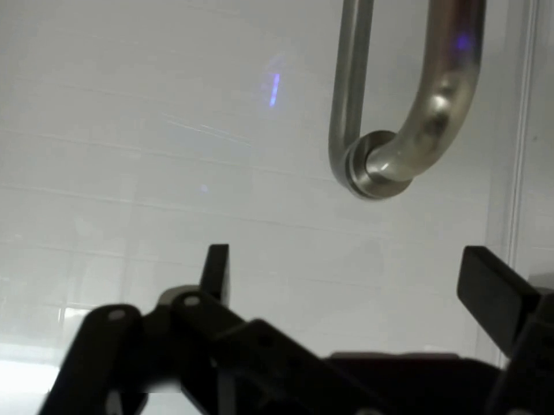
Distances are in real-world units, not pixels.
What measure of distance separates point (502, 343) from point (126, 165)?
27.79 inches

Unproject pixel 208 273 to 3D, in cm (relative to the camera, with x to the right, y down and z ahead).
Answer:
(-2.2, 2.1, 13.2)

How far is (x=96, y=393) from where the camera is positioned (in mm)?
82

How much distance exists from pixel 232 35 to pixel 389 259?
0.490 metres

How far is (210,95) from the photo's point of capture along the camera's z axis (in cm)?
75.6

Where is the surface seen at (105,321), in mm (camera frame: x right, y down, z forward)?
(-42, 28, 102)

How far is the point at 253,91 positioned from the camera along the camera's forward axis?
0.760m

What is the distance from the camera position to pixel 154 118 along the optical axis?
2.453 feet

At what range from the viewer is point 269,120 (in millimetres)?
763

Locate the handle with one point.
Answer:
(446, 97)

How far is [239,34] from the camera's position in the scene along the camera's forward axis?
750 mm

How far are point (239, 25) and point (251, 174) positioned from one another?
0.865 feet

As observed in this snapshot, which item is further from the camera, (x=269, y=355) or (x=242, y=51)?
(x=242, y=51)

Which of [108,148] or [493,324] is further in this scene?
[108,148]

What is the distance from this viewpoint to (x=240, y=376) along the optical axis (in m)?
0.092

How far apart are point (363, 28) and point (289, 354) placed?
226 millimetres

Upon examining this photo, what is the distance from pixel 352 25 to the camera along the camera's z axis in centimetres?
25.8

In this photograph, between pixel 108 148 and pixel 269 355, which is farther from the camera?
pixel 108 148
